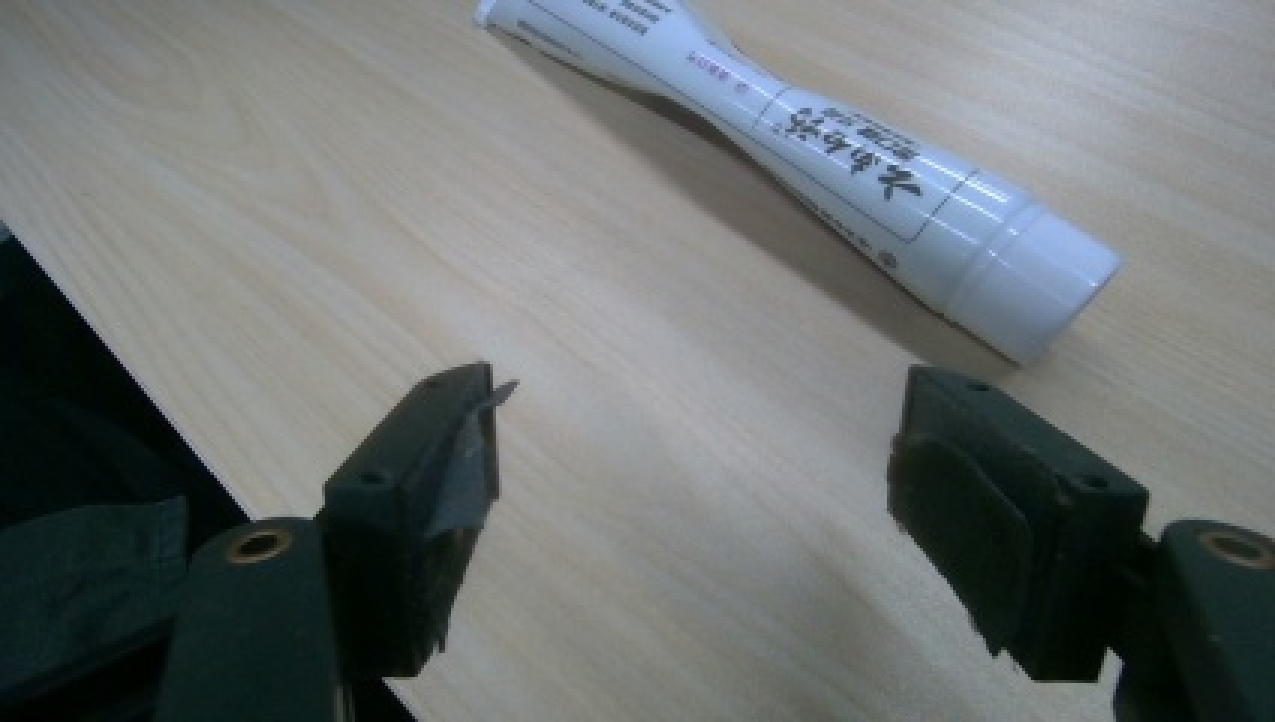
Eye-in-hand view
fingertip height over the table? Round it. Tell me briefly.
The tips are 4 centimeters up.

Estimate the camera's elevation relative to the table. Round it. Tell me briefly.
The camera is at 14 centimeters.

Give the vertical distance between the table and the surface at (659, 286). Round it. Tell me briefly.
It's 0 centimeters up.

